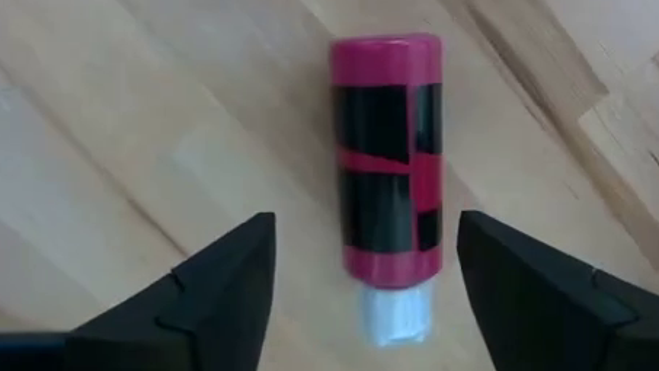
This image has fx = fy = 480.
Query: How far is the fingertip position from the pink bottle?
Result: Estimated at 1.2 in.
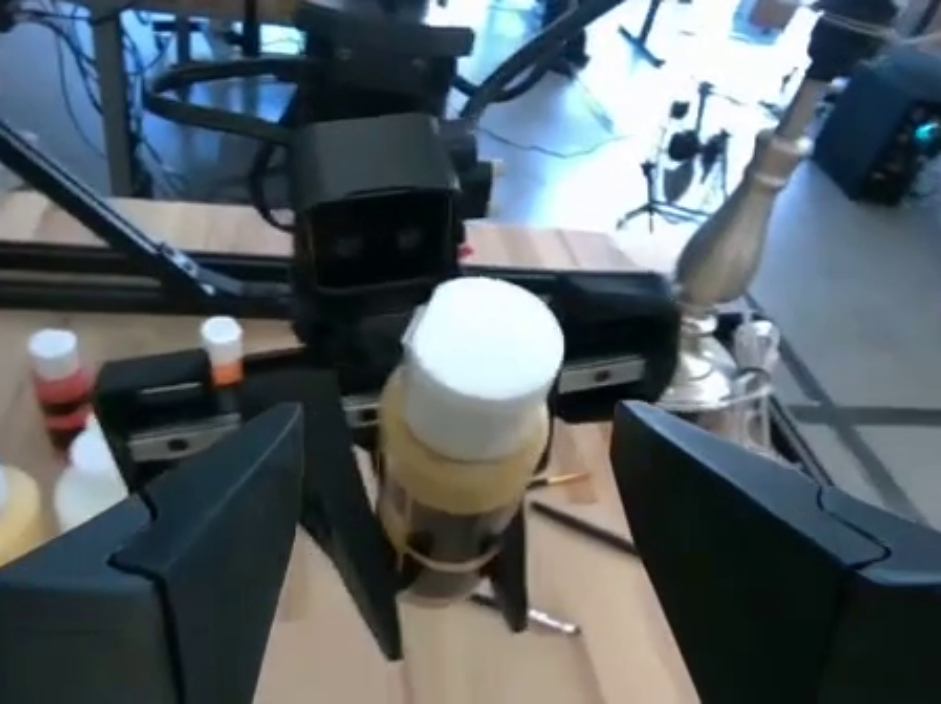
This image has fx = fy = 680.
Query: How far is the fingertip position from the bottle at column 464, row 422?
Result: Estimated at 0.2 in.
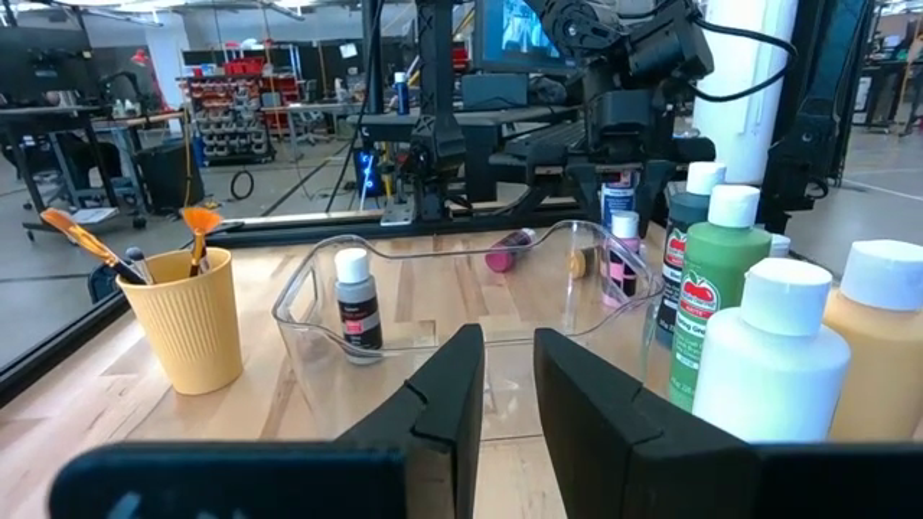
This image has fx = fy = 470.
Query: How far is the fingertip position from the orange cup at column 180, row 319?
Result: Estimated at 13.7 in.
